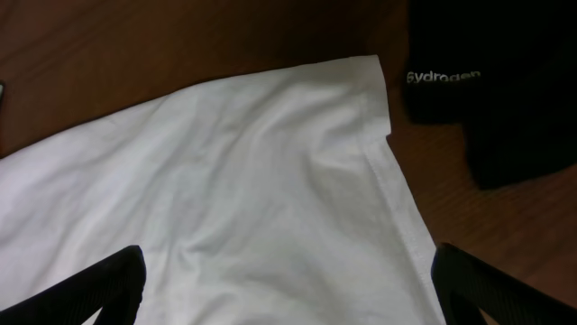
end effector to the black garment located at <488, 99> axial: 5.1 in.
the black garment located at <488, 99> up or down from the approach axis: Up.
